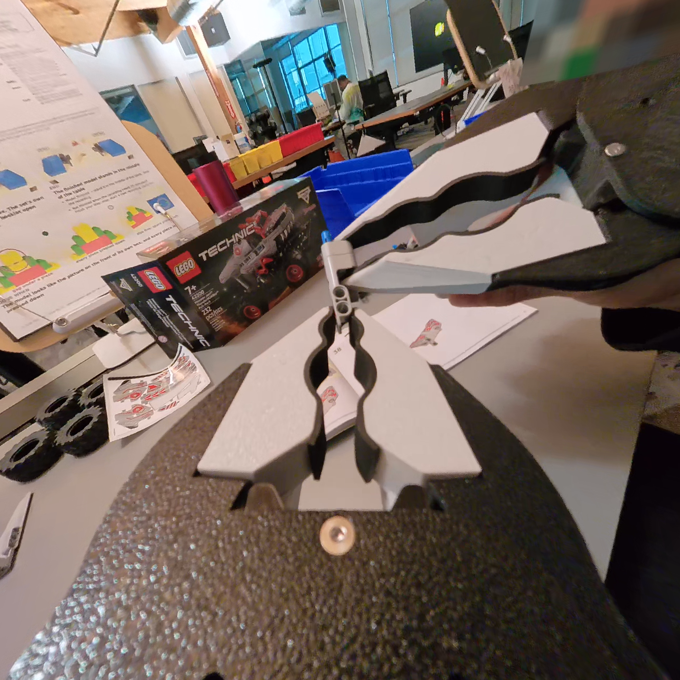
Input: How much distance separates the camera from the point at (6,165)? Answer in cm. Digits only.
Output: 37.3
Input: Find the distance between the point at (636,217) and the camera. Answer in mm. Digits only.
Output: 105
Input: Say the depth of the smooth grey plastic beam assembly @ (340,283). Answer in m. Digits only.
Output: 0.137
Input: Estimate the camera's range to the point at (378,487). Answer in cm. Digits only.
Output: 20.4
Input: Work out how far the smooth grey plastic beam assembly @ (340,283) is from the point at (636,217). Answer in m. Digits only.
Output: 0.115
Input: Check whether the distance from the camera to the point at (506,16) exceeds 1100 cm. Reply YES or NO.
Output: NO.
